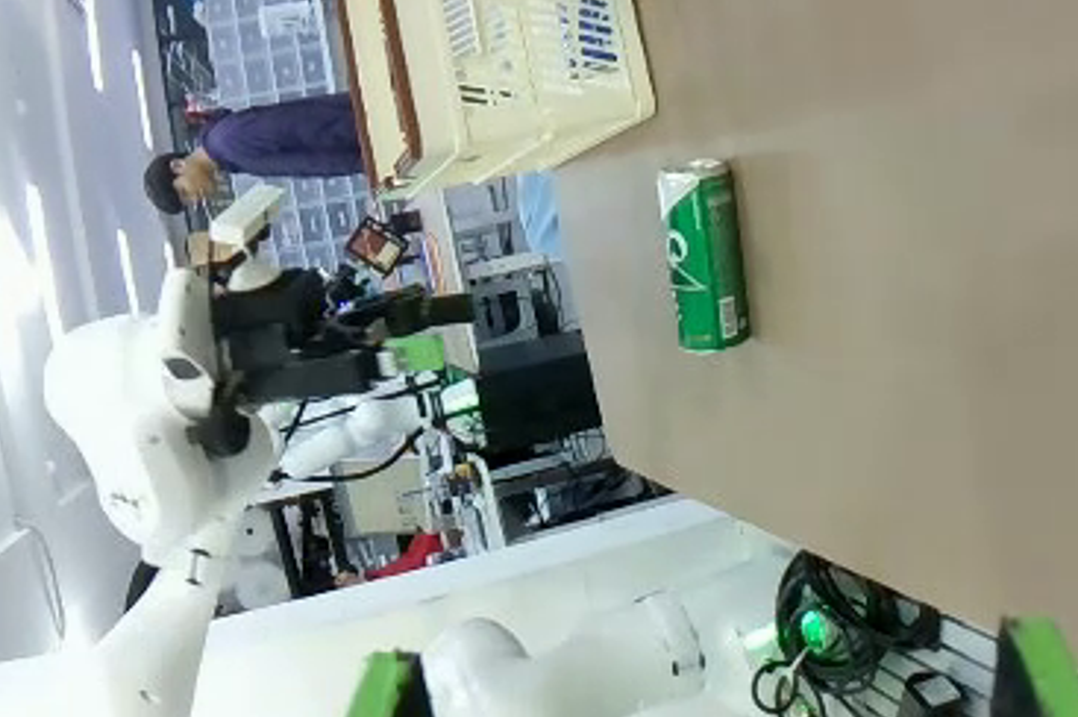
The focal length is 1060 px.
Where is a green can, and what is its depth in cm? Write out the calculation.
Pixel: (700, 189)
Endpoints: (692, 162), (718, 351)
Apparent span = sqrt((718 - 692)**2 + (351 - 162)**2) = 191 px
Physical span ~ 13.3 cm
Distance = focal length * physical span / apparent span = 1060 * 13.3 / 191 = 73.8 cm
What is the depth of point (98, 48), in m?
5.787
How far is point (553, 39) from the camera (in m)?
0.812
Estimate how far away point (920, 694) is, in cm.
80.3
